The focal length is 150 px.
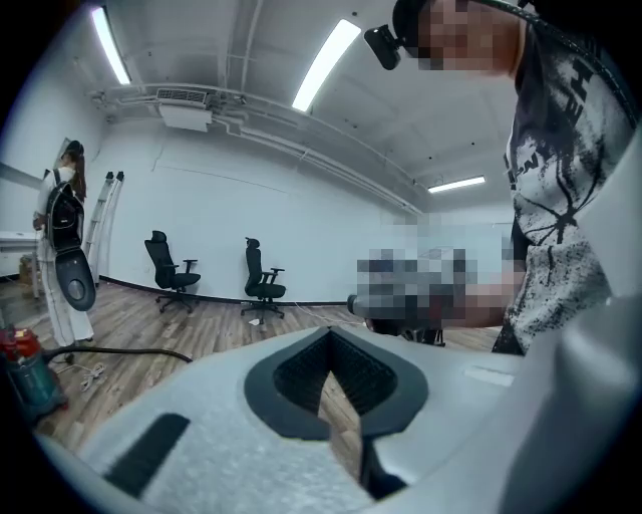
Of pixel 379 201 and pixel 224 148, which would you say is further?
pixel 379 201

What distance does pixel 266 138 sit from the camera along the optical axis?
1962 mm

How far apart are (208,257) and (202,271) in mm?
254

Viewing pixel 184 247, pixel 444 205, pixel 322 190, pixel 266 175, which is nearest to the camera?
pixel 184 247

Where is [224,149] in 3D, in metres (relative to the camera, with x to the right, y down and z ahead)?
(-1.795, -1.924, 2.091)

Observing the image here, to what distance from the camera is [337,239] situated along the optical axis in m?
3.253

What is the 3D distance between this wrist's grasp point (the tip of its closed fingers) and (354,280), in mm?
3523

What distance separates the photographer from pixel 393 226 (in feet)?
13.553

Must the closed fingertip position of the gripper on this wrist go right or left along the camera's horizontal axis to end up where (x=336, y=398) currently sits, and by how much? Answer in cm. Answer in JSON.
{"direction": "right", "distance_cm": 8.3}

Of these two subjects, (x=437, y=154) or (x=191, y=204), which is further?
(x=437, y=154)

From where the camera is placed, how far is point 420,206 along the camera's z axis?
13.834 ft

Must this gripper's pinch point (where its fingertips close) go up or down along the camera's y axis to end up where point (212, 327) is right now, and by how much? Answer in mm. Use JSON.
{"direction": "down", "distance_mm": 800}

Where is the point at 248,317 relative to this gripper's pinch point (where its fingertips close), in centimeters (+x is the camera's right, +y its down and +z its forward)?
(-111.6, 83.9, 187.7)

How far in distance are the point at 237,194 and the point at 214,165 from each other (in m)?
0.699

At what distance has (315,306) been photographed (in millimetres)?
3041

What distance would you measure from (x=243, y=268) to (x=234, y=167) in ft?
5.917

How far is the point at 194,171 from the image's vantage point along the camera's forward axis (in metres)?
1.898

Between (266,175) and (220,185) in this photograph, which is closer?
(220,185)

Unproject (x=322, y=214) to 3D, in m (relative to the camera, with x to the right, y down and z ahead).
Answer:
(-0.043, -0.867, 3.061)

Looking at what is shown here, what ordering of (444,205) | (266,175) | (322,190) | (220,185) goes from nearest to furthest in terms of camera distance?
(220,185), (266,175), (322,190), (444,205)

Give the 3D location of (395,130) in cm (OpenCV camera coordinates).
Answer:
(141.3, -251.7, 234.0)

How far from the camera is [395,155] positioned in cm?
307.0

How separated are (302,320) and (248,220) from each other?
1.904 m

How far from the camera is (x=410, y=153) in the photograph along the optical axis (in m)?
2.872

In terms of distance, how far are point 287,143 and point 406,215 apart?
4.042 m

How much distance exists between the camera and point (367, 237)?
12.001ft

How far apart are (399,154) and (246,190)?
3471 millimetres
